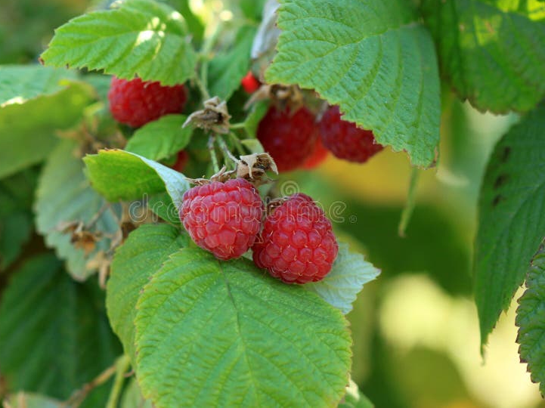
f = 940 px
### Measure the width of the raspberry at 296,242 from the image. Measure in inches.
About 0.8 in.

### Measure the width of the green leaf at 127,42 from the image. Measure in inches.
About 0.8 in.

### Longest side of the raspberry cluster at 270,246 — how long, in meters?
About 0.038 m.

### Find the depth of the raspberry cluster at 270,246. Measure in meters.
About 0.226 m.

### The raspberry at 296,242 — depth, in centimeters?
About 22.3 cm.

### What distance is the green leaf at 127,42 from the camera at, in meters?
About 0.239 m.

